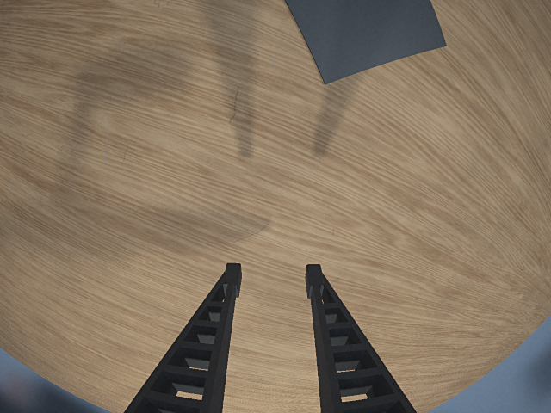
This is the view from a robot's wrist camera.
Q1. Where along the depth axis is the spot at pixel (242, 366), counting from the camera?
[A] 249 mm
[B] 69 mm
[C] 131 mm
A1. A

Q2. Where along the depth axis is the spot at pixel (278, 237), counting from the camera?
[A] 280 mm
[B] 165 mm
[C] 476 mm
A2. B

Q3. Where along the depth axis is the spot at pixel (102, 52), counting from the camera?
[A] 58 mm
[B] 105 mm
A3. B

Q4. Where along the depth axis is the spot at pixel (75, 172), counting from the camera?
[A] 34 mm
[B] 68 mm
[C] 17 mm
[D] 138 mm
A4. D

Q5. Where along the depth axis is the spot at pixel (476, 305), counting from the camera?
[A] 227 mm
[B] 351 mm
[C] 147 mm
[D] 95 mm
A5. A

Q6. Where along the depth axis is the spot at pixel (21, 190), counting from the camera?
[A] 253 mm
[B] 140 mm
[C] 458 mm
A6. B

